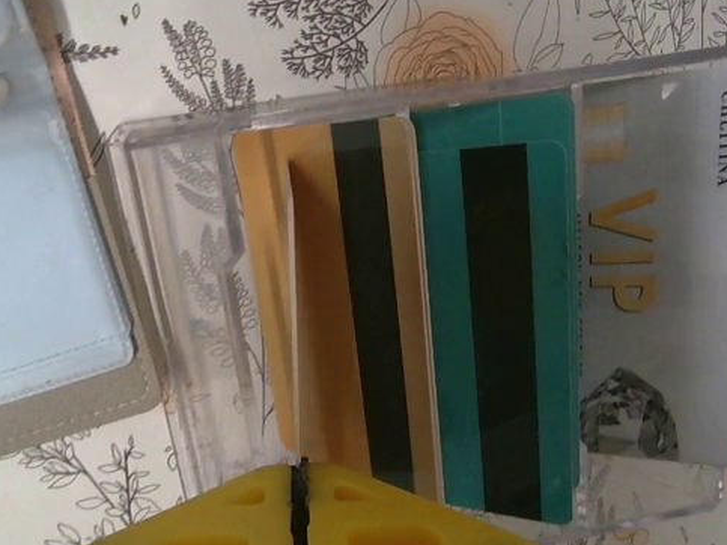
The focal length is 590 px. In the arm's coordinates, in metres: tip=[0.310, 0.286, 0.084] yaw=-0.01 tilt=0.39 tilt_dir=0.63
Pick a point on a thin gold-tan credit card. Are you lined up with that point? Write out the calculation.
Thin gold-tan credit card: at (297, 316)
Where the gripper would land: (214, 358)
Gap right in the picture ≈ 0.011 m
Gap up in the picture ≈ 0.020 m
Picture right, in the arm's axes = (cos(yaw), sin(yaw)) = (cos(-0.01), sin(-0.01)) = (1.000, -0.010)
Picture up, in the arm's axes = (-sin(yaw), cos(yaw)) = (0.010, 1.000)
Move = gap right × picture right + gap up × picture up = 0.011 × (1.000, -0.010) + 0.020 × (0.010, 1.000) = (0.011, 0.020) m
New position = tip + move = (0.310, 0.286) + (0.011, 0.020) = (0.321, 0.306) m
Distance to move = √(0.011² + 0.020²) = 0.023 m
Lined up (within 0.02 m)? 0.023 ≥ 0.02, so no
